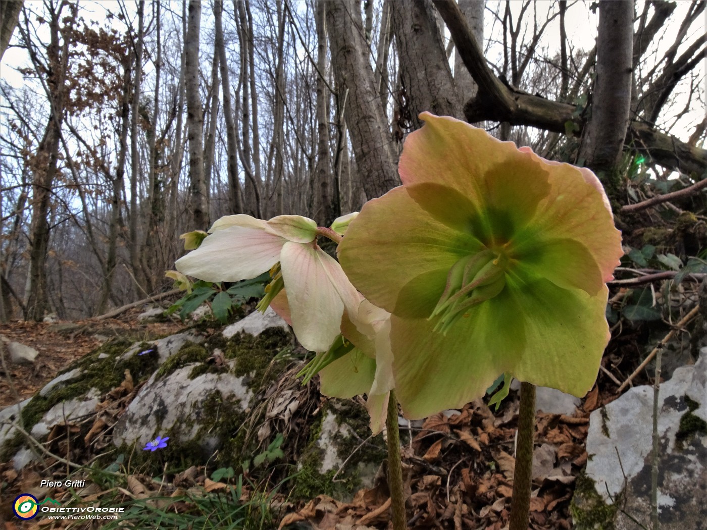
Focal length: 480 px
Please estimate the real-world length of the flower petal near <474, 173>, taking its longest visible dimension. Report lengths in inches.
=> Around 1.5 inches long.
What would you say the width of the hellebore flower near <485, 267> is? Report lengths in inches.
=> It's about 2.8 inches across.
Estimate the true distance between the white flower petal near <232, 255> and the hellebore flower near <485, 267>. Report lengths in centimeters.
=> roughly 7.7 centimeters
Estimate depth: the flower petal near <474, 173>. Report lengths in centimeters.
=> 13.1 centimeters from the camera.
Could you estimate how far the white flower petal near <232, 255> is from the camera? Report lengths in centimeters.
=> 15.0 centimeters.
